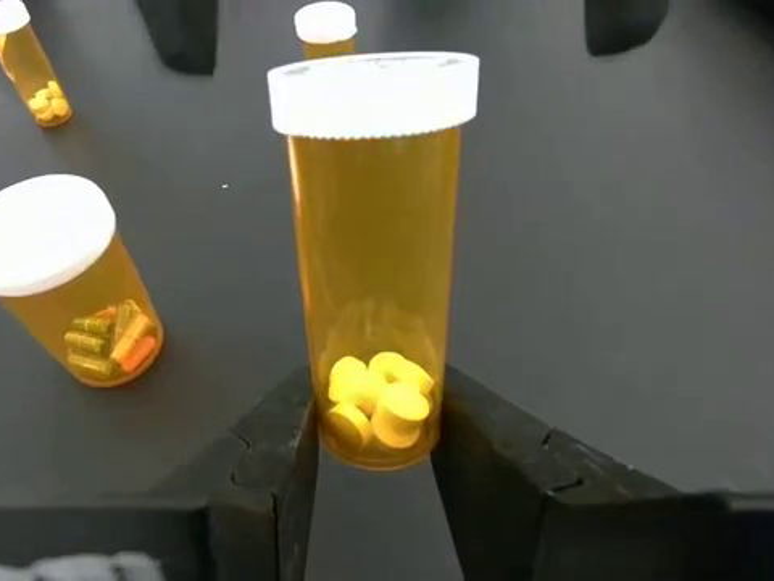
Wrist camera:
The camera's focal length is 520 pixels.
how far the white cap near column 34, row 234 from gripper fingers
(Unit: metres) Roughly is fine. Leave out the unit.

0.11

